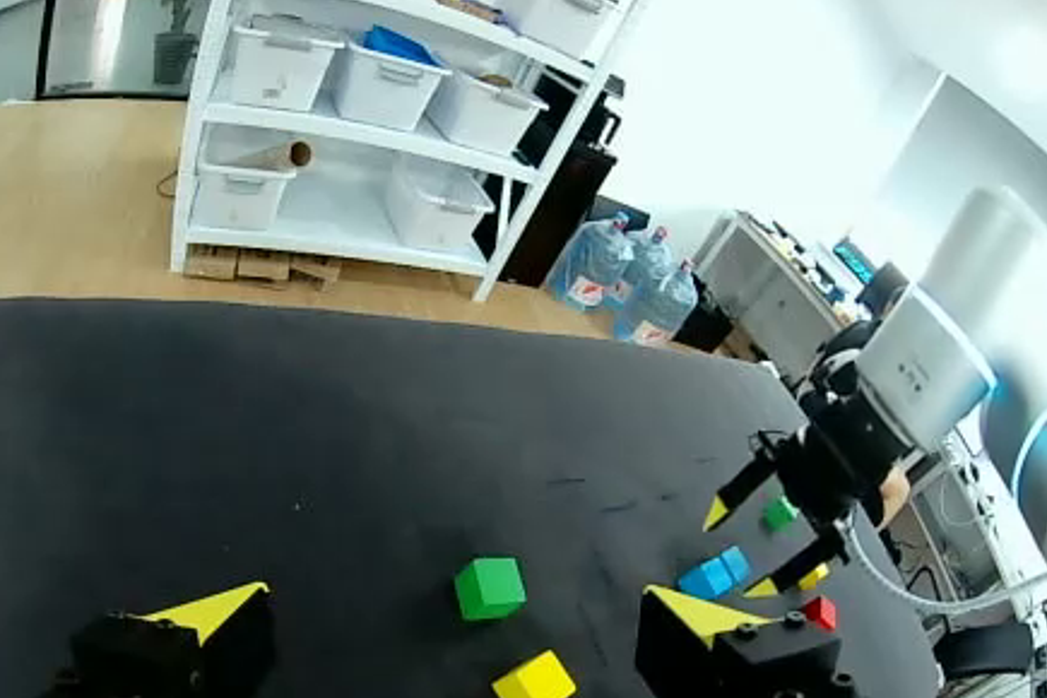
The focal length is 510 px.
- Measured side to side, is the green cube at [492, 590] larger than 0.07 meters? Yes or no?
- no
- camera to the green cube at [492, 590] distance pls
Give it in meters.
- 0.284 meters
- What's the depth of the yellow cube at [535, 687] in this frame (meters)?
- 0.249 meters
